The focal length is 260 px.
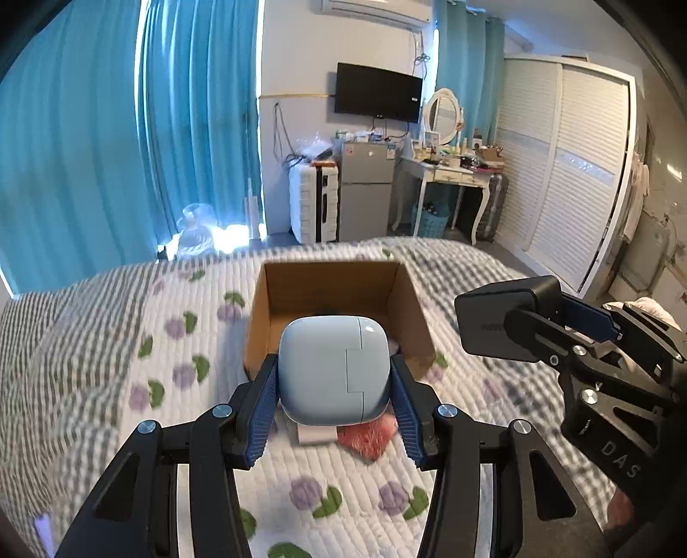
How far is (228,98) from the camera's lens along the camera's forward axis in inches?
57.55

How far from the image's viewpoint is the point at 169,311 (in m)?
0.41

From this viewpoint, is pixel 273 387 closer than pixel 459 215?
Yes

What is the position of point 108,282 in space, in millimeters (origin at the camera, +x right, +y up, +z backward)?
(-503, 25, -430)

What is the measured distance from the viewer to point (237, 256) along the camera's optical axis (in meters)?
0.55

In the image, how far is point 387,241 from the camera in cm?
64.2

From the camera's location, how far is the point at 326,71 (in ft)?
4.77

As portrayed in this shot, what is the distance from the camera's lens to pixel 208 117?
1.48 m

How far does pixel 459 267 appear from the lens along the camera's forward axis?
1.752 feet

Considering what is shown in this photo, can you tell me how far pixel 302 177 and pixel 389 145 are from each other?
25.76 inches

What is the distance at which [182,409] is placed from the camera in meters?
0.29

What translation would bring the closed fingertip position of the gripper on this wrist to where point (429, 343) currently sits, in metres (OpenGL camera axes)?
(0.115, -0.025, -0.171)

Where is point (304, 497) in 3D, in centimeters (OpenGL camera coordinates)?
(-3.6, -24.9, -25.3)

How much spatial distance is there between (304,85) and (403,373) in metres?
2.12

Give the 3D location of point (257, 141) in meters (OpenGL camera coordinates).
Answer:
(-0.585, 1.167, -1.722)

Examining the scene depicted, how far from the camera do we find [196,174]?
5.683 ft

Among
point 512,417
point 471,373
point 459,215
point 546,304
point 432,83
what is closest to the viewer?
point 546,304

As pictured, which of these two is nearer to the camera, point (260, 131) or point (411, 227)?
point (260, 131)

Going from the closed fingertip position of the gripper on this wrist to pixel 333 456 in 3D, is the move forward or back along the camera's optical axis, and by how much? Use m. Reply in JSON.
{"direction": "forward", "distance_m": 0.168}

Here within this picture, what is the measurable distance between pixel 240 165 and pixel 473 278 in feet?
6.38

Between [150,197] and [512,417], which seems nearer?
[512,417]

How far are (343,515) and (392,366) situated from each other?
275mm

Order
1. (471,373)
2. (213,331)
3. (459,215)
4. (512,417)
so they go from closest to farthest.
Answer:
(512,417)
(471,373)
(213,331)
(459,215)

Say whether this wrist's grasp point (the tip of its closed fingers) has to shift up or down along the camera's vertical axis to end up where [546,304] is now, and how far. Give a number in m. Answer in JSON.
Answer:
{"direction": "up", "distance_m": 0.029}

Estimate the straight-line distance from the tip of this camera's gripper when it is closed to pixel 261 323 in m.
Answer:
0.25

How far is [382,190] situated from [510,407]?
69.75 inches

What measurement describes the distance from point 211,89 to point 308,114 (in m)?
0.79
